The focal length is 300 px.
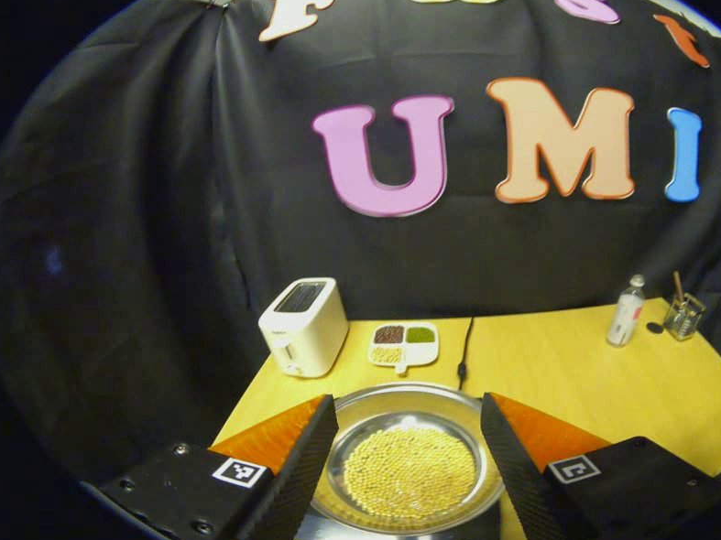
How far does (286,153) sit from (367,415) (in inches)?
23.84

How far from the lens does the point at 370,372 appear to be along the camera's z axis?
1.871 feet

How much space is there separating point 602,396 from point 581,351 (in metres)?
0.158

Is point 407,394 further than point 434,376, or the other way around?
point 434,376

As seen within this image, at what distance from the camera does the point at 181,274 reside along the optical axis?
0.807m

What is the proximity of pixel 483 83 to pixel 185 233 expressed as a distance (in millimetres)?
894

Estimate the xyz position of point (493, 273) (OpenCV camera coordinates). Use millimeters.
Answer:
(302, 8, 619)

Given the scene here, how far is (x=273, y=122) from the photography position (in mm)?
567

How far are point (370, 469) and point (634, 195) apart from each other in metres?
0.826

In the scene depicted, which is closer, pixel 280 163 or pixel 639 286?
pixel 639 286

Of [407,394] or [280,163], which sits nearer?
[407,394]

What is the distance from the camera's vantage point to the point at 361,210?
2.023 feet

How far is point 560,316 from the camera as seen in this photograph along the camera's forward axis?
62.3 cm

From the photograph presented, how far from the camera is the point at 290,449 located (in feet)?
0.293

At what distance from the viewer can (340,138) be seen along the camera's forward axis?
557 mm

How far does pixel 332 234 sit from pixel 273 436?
1.898 feet

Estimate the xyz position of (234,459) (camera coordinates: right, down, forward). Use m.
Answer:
(-0.046, 0.071, 0.072)

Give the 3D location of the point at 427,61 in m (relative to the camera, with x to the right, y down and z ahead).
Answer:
(0.113, -0.484, 0.440)

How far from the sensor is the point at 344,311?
27.41 inches

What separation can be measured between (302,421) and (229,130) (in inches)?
29.34

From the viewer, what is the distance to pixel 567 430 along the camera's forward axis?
78mm
